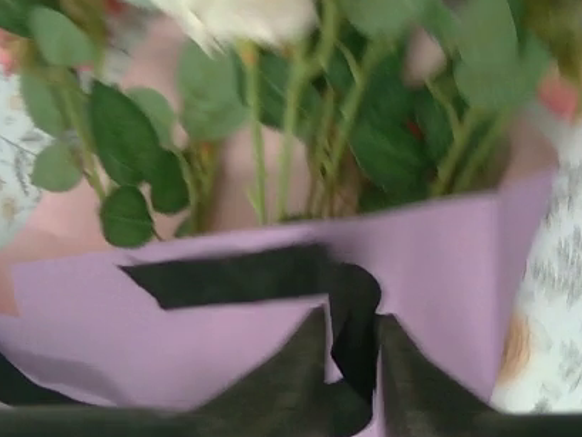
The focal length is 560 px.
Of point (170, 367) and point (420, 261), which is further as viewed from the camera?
point (170, 367)

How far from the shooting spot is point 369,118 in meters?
0.238

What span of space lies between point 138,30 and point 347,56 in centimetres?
14.6

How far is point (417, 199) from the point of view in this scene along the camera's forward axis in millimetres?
236

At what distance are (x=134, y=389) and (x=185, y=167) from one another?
117 mm

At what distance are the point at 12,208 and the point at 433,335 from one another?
28.7 cm

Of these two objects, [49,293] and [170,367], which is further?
[49,293]

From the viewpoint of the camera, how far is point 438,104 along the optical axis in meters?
0.236

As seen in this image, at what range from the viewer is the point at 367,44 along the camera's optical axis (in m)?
0.236

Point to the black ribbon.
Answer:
(357, 318)

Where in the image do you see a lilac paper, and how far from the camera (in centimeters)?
(184, 318), 27.6 centimeters

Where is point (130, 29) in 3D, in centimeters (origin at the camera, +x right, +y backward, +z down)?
(-8.8, -33.0, -10.5)

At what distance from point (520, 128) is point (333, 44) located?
0.091 metres

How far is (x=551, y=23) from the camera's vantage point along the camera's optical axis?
0.188 metres

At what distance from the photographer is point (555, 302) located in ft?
0.782

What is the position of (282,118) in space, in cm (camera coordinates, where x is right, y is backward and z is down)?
(-0.3, -23.7, -4.1)

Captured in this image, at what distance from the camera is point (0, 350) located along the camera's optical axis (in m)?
0.321

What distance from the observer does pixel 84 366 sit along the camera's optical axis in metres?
0.307

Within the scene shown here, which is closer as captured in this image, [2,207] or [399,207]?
[399,207]
